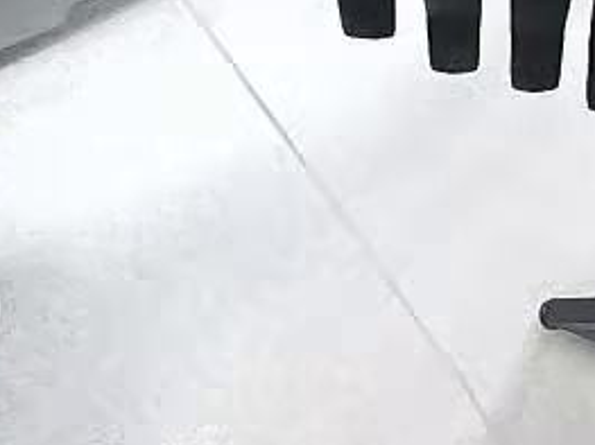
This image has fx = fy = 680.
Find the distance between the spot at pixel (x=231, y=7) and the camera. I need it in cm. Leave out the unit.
65.7

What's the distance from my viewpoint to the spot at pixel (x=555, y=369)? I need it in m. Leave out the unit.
0.750

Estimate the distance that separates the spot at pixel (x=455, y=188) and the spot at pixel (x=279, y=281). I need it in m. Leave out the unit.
0.211

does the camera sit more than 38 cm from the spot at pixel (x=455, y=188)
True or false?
true

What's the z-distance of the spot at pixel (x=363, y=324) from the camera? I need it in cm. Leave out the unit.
67.3

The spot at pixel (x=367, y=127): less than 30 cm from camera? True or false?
false

